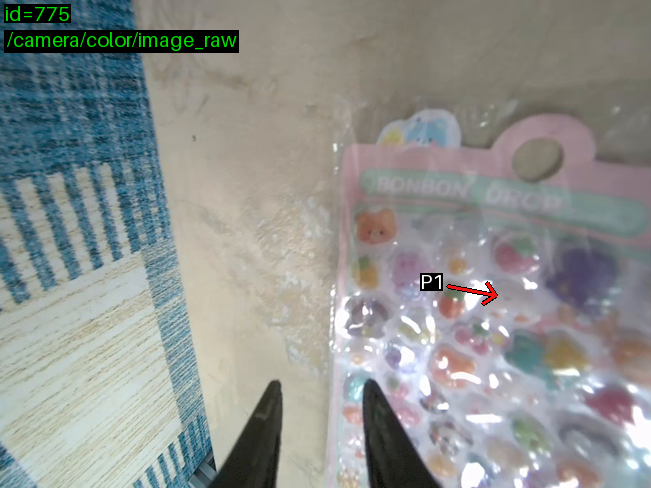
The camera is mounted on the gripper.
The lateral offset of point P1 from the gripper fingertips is 0.05 meters to the right.
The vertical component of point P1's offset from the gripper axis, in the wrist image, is 0.04 meters up.
